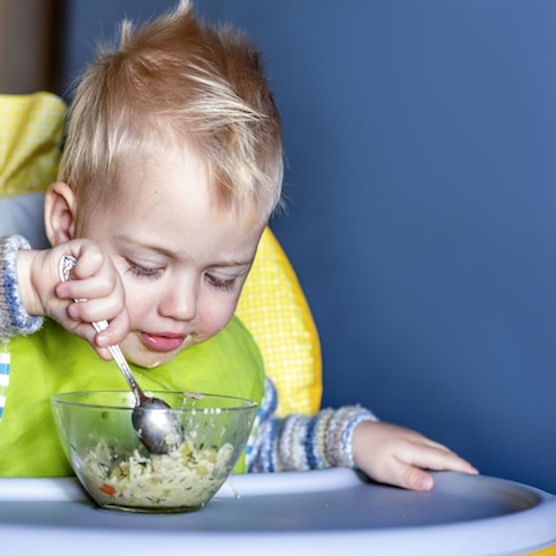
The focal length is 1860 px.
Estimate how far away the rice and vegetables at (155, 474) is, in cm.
113.6
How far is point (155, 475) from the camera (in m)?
1.140
